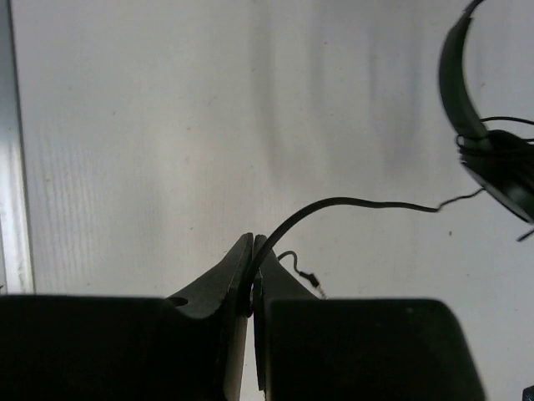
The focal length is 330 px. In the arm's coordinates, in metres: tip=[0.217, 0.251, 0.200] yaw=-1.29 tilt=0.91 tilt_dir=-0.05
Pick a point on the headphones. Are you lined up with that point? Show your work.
Headphones: pixel (497, 158)
Where the gripper would land if it went straight down: (190, 214)
Gap right in the image ≈ 0.173 m
Gap up in the image ≈ 0.046 m
Image right, in the arm's axes = (cos(yaw), sin(yaw)) = (cos(-1.29), sin(-1.29)) = (0.277, -0.961)
Image up, in the arm's axes = (-sin(yaw), cos(yaw)) = (0.961, 0.277)
Move = gap right × image right + gap up × image up = 0.173 × (0.277, -0.961) + 0.046 × (0.961, 0.277) = (0.092, -0.154) m
New position = tip + move = (0.217, 0.251) + (0.092, -0.154) = (0.309, 0.097) m
Distance to move = √(0.092² + (-0.154)²) = 0.179 m
Lined up (within 0.02 m)? 0.179 ≥ 0.02, so no
